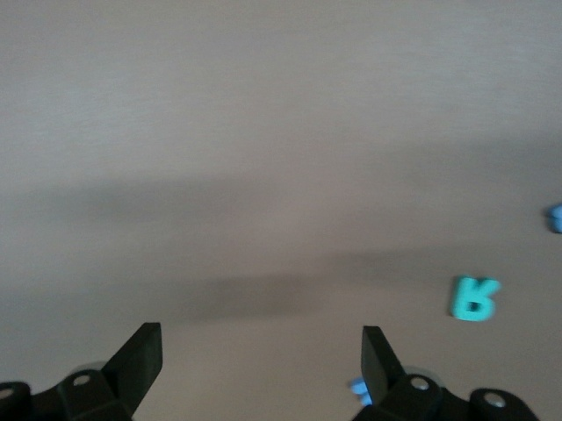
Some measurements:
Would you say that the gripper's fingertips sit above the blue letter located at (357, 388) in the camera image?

Yes.

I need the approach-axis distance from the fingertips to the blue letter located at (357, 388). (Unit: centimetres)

About 10.2 centimetres along the axis.

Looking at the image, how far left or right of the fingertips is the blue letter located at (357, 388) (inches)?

Best guess: 2.8 inches to the right.

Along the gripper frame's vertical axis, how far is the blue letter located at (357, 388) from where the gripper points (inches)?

Go 3.5 inches down.

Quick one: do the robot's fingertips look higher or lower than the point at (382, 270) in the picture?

The robot's fingertips are lower in the picture.

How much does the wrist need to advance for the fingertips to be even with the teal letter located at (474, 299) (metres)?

Something like 0.084 metres.

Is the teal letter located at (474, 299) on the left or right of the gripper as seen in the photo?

Pretty sure it's right.

